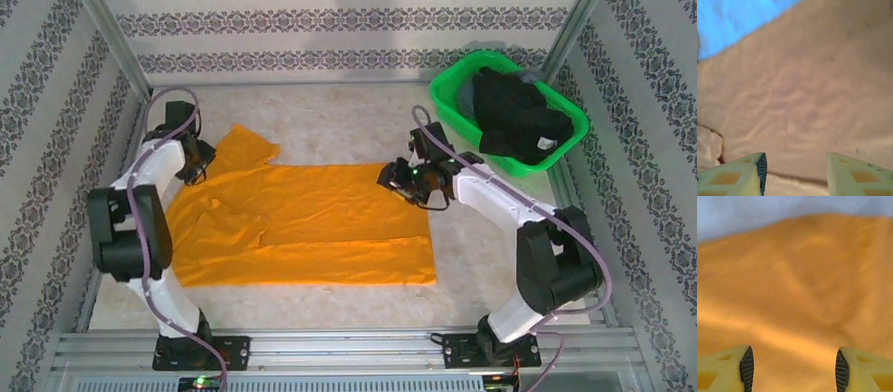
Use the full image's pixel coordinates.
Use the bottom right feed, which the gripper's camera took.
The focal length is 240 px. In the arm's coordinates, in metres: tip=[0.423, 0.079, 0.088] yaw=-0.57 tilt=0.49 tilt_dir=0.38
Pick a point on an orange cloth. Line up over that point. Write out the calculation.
Orange cloth: pixel (815, 275)
Spot straight below the gripper: (762, 314)
Offset right in the picture ~ 0.038 m
Offset up in the picture ~ 0.027 m
Picture right, in the arm's axes = (cos(yaw), sin(yaw)) = (cos(-0.57), sin(-0.57)) = (0.842, -0.540)
Picture up, in the arm's axes = (-sin(yaw), cos(yaw)) = (0.540, 0.842)
Move = offset right * picture right + offset up * picture up = 0.038 * (0.842, -0.540) + 0.027 * (0.540, 0.842) = (0.047, 0.002) m
Target = tip + move = (0.423, 0.079) + (0.047, 0.002) = (0.470, 0.081) m
Length of the move = sqrt(0.047**2 + 0.002**2) = 0.047 m
Already lined up (within 0.02 m)? 0.047 >= 0.02, so no
